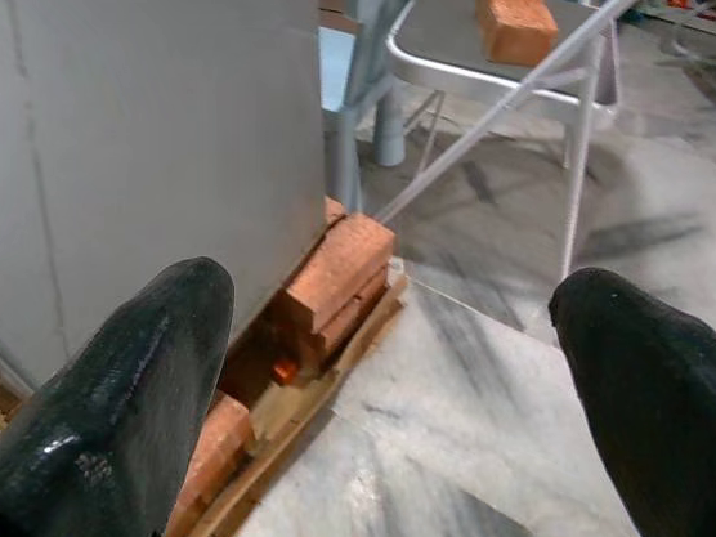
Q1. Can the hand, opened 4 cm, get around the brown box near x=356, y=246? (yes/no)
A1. no

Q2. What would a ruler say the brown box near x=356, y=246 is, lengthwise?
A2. 21.6 cm

